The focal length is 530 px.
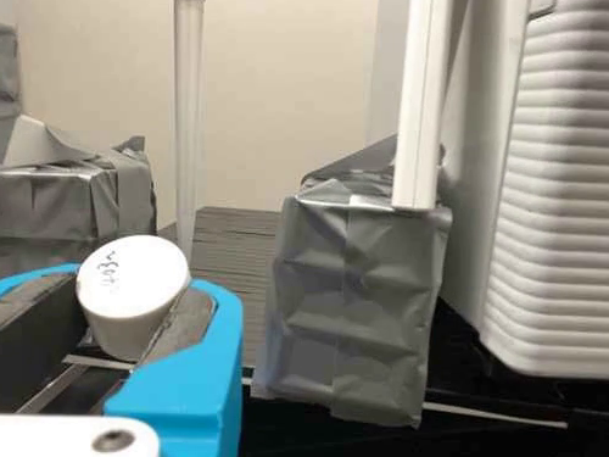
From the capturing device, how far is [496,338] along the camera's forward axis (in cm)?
26.8

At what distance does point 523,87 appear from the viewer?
255mm

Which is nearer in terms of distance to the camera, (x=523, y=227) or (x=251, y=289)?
(x=523, y=227)

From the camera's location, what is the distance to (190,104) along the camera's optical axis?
0.921 feet

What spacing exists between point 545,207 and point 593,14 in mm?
79

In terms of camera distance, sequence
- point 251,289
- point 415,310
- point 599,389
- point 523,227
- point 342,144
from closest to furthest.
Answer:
1. point 523,227
2. point 415,310
3. point 599,389
4. point 251,289
5. point 342,144

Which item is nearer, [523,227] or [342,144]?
[523,227]

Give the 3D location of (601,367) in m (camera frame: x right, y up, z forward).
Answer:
(0.136, -0.064, 0.251)

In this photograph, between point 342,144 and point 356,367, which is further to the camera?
point 342,144

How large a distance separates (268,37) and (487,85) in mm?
528

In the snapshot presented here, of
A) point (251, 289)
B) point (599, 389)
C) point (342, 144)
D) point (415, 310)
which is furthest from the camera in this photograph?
point (342, 144)

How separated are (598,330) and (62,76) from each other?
0.822 meters

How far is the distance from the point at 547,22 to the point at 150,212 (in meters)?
0.286

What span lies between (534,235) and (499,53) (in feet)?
0.322

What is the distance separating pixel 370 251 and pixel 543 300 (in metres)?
0.081

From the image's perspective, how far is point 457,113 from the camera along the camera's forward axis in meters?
0.336

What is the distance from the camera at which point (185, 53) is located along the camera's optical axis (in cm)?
27.6

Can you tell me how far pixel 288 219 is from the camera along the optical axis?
275 millimetres

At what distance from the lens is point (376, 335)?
282mm

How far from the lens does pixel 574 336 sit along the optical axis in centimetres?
24.8

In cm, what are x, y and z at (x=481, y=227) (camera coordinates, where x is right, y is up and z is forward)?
(9.5, 0.0, 29.0)

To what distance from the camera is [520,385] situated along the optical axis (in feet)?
1.068

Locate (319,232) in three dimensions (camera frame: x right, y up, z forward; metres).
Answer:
(0.008, -0.002, 0.273)
